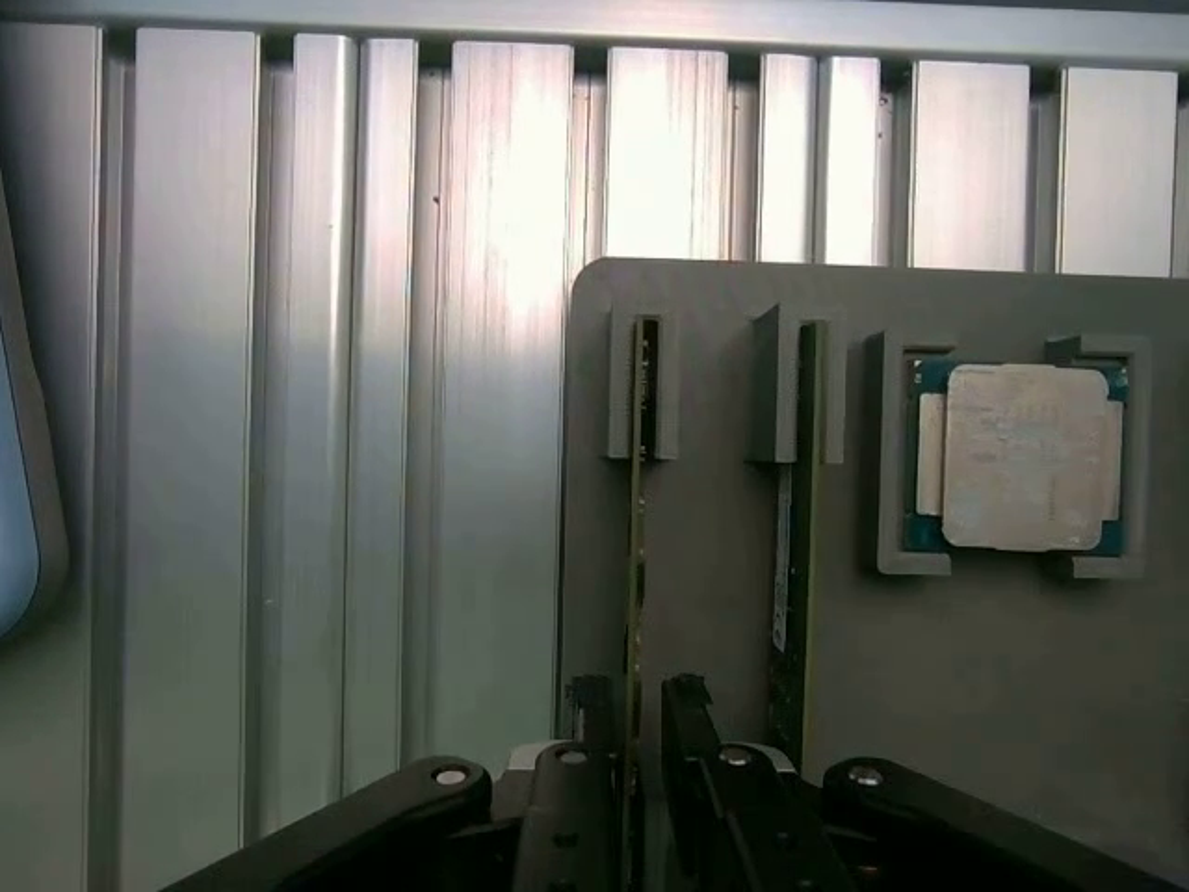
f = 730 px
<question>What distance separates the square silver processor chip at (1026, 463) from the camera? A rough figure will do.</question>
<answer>17 centimetres</answer>
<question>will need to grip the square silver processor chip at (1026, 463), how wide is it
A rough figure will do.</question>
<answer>4 centimetres</answer>
